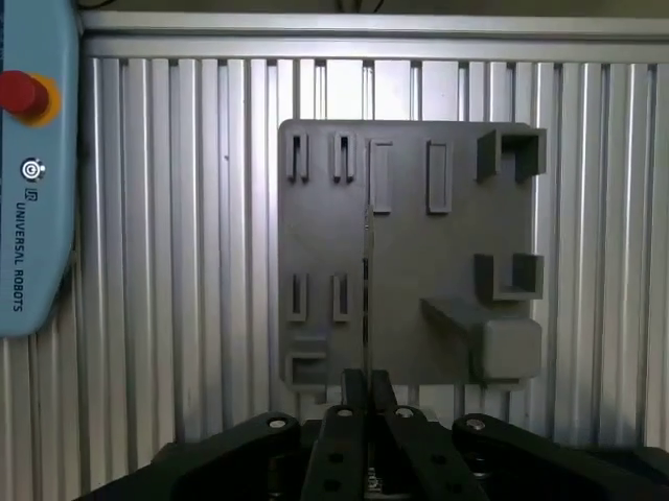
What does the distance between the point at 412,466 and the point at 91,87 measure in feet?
1.228

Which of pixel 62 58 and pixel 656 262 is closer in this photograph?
pixel 62 58

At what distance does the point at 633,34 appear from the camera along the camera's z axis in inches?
13.39

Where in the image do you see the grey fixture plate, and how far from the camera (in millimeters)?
(315, 240), 336 millimeters

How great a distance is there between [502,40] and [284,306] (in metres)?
0.287

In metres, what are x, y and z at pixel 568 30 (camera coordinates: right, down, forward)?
(0.195, -0.187, 0.338)

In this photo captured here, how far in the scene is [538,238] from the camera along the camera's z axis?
0.345 metres

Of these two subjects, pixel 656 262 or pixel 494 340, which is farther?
pixel 656 262

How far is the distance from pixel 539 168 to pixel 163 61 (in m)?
0.309

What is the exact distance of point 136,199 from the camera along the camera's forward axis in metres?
0.337

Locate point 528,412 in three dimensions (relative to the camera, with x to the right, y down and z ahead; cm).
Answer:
(16.8, 13.6, 35.2)

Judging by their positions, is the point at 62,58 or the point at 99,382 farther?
the point at 99,382

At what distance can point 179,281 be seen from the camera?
13.38 inches

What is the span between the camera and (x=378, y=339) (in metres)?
0.343

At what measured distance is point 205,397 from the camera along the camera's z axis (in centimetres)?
34.5

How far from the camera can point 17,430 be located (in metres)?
0.341

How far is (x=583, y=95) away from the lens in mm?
344

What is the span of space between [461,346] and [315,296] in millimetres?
129
